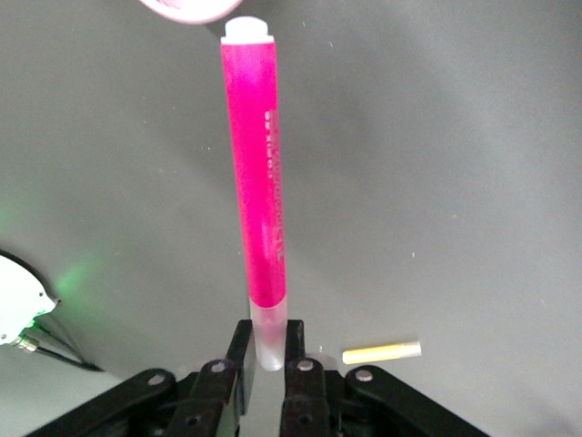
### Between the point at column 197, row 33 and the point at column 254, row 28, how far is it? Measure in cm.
25.6

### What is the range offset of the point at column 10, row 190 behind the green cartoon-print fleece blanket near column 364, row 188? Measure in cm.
not visible

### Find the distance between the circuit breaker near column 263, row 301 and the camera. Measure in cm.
not visible

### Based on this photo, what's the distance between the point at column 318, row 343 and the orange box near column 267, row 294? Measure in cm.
can't see any orange box

